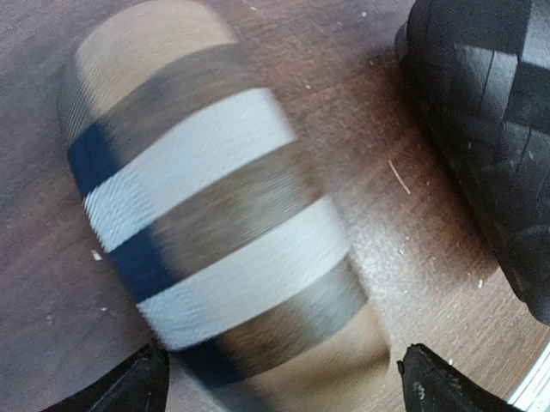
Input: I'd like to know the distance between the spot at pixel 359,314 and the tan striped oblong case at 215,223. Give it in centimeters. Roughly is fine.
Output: Roughly 5 cm
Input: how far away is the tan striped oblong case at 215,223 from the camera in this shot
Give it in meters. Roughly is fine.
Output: Roughly 0.07 m
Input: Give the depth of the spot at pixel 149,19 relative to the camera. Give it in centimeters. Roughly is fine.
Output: Roughly 6 cm
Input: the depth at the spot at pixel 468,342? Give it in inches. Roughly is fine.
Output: Roughly 6 in
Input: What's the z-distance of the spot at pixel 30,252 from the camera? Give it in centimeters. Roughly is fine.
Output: Roughly 9 cm
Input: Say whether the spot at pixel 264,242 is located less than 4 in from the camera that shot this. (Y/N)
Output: Y
